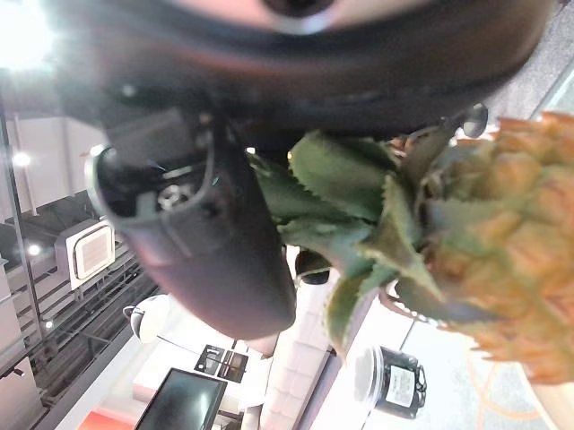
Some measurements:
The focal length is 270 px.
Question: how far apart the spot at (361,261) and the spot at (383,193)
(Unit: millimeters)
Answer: 21 millimeters

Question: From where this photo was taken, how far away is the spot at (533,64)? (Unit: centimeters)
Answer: 63.7 centimeters

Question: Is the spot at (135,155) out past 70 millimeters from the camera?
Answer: No

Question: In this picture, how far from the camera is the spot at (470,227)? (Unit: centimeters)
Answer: 7.4 centimeters

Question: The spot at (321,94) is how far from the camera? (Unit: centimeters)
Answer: 5.1 centimeters

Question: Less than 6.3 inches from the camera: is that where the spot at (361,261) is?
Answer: Yes

